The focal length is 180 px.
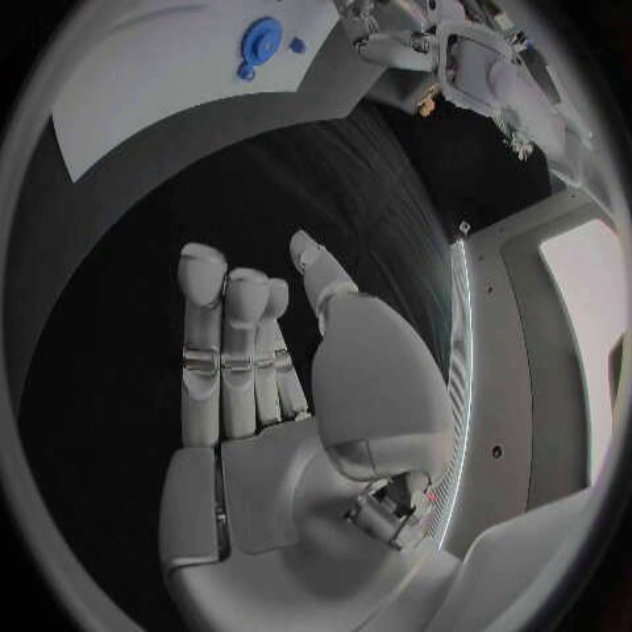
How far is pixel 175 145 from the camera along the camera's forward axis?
0.168 metres
